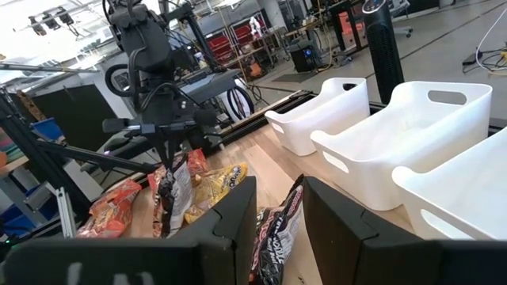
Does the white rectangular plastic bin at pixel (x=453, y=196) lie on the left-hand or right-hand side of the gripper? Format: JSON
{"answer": "right"}
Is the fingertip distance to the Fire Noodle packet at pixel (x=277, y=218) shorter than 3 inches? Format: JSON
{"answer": false}
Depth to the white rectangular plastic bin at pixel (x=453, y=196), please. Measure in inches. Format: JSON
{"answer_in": 10.4}
